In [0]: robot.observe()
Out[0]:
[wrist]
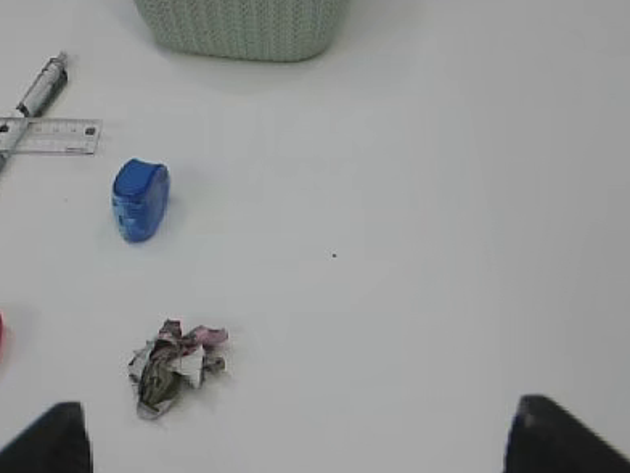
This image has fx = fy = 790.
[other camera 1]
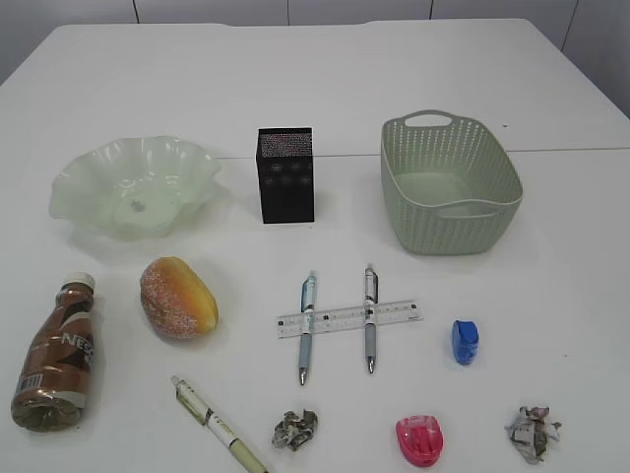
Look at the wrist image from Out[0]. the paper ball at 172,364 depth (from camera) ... 35.3 cm
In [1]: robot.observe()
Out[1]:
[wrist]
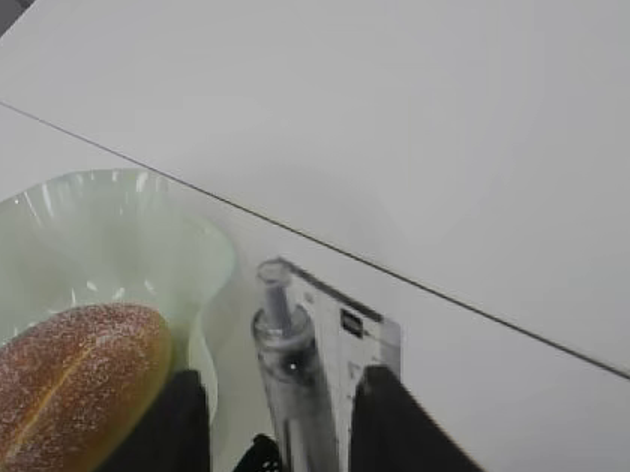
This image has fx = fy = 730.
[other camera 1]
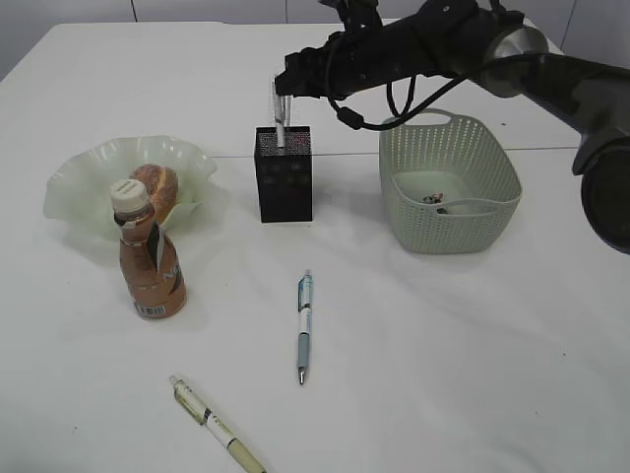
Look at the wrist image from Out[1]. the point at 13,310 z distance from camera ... 40.2 cm
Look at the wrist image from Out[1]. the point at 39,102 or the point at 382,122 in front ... the point at 382,122
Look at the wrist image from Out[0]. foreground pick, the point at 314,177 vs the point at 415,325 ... the point at 415,325
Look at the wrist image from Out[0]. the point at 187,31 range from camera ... 49.6 cm
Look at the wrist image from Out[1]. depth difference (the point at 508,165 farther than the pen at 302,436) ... 23.8 cm
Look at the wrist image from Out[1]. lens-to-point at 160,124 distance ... 48.4 cm
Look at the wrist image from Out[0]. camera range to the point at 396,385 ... 37.4 cm
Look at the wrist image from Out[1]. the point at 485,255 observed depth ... 32.9 cm
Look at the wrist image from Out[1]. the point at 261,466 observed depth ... 19.4 cm
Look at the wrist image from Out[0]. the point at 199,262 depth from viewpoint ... 41.6 cm
